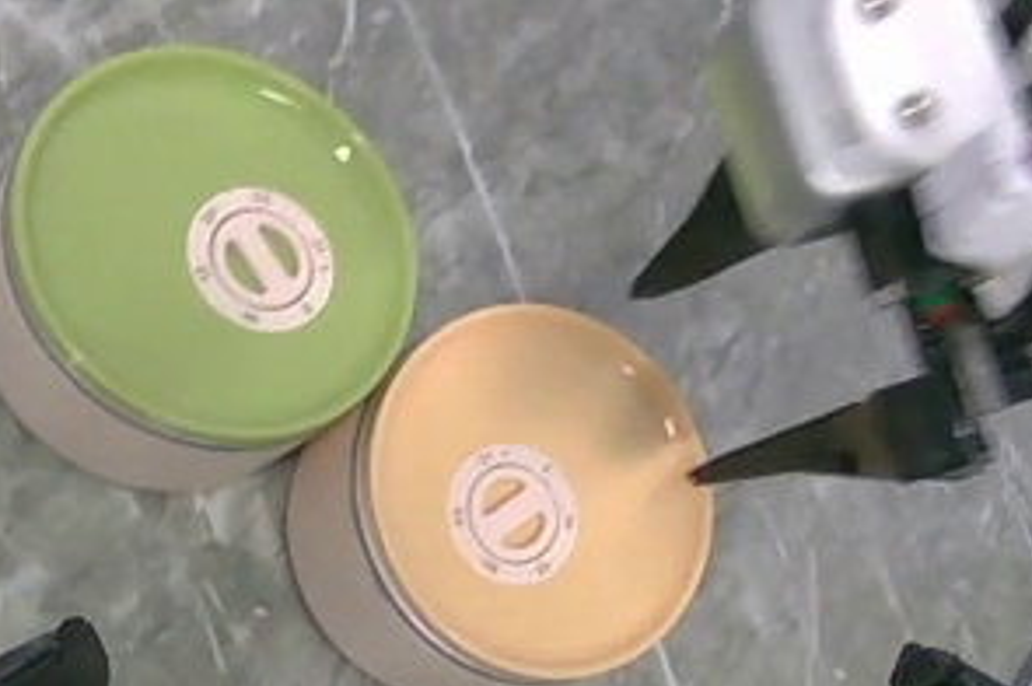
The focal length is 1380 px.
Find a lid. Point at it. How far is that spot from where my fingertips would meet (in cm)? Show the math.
Where the fingertips would meet: at (493, 672), depth ~ 14.9 cm
Lid: at (208, 222), depth ~ 38.2 cm
Forward = object depth - fingertip depth = 38.2 - 14.9 = 23.3 cm
Right of the fingertips ~ -8.9 cm
Down from the fingertips ~ -9.8 cm
Straight-line distance = sqrt(forward**2 + right**2 + down**2) = sqrt(23.3**2 + (-8.9)**2 + (-9.8)**2) = 26.8 cm
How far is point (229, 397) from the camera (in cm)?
37.0
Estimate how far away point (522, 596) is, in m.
0.406
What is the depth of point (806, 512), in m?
0.569
